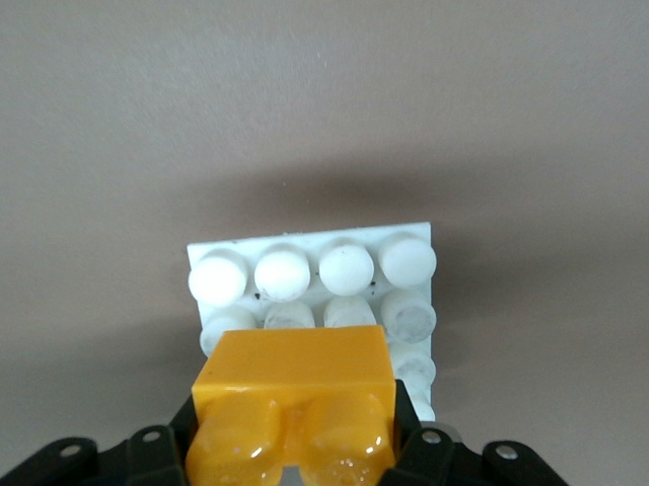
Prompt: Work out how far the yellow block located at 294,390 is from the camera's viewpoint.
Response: The distance between the camera and the yellow block located at 294,390 comes out to 12.0cm.

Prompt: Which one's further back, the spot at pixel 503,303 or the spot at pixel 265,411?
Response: Out of the spot at pixel 503,303 and the spot at pixel 265,411, the one further from the camera is the spot at pixel 503,303.

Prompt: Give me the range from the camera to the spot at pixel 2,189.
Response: The range from the camera to the spot at pixel 2,189 is 19.3cm.

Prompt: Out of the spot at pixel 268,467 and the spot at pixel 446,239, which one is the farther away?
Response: Of the spot at pixel 268,467 and the spot at pixel 446,239, the one sitting further away is the spot at pixel 446,239.

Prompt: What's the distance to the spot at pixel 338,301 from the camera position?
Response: Relative to the camera, the spot at pixel 338,301 sits at a depth of 21.2cm.

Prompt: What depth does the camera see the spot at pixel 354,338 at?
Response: The range from the camera to the spot at pixel 354,338 is 14.4cm.

